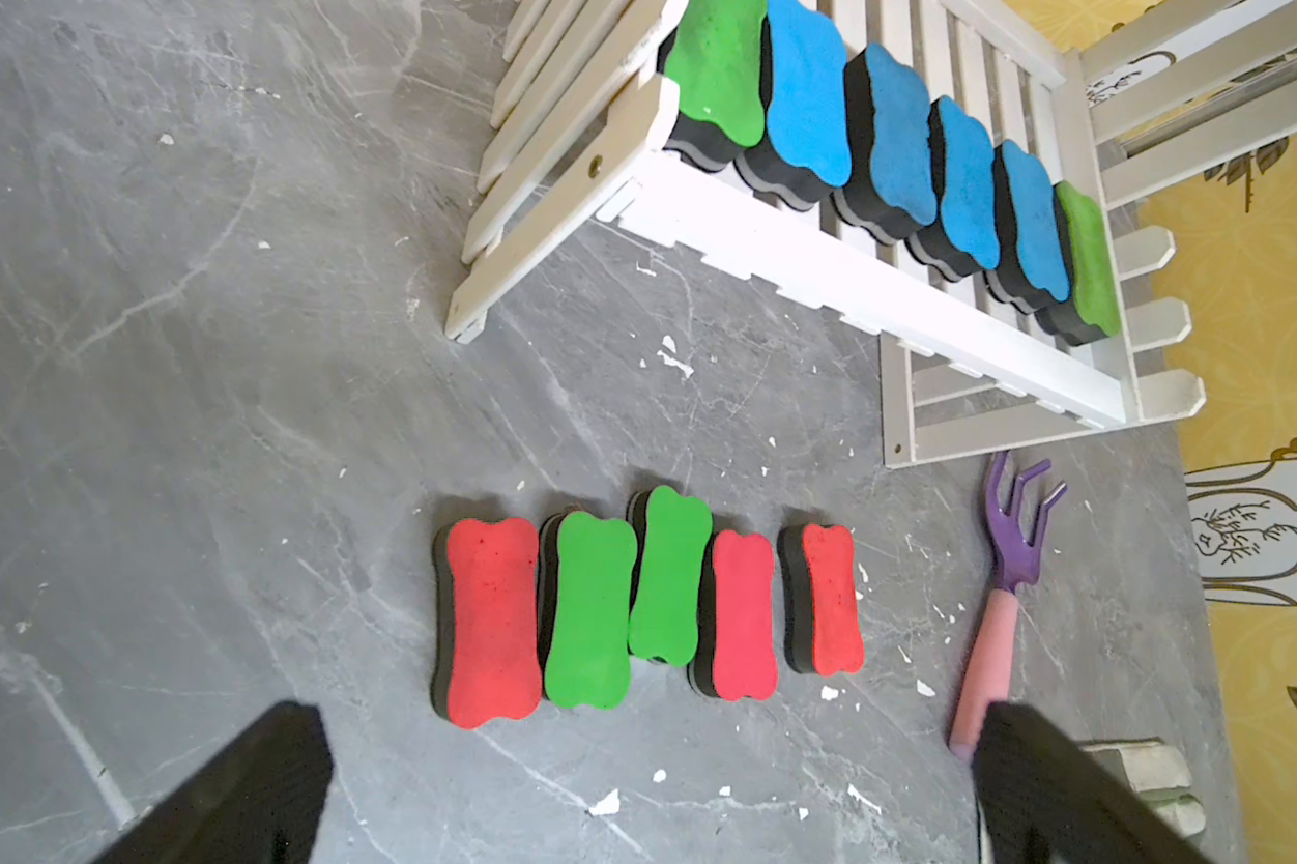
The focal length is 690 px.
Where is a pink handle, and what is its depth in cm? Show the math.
Position in the image: (991, 634)
Edges: (967, 759), (1009, 593)
Size in the image = √((1009 - 967)² + (759 - 593)²) = 171 px
Actual size ≈ 10.2 cm
Distance = focal length · actual size / size in the image = 690 · 10.2 / 171 = 41.2 cm
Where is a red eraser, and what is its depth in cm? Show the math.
Position in the image: (487, 556)
Edges: (438, 623), (538, 623)
Size in the image = 538 - 438 = 100 px
Actual size ≈ 3.8 cm
Distance = focal length · actual size / size in the image = 690 · 3.8 / 100 = 26.2 cm
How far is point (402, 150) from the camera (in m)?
0.32
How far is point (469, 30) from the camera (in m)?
0.36
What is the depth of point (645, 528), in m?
0.32
